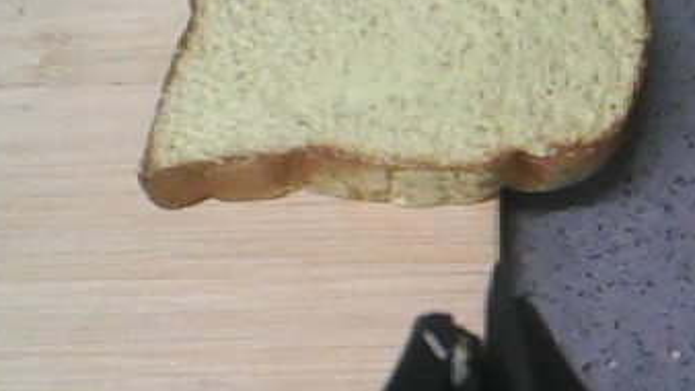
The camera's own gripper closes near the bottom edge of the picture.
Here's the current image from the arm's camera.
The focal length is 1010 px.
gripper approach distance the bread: 18.9 cm
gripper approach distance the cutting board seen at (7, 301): 14.2 cm
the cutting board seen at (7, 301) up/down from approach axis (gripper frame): down by 7.5 cm
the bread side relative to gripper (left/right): left
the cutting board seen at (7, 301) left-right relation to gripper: left
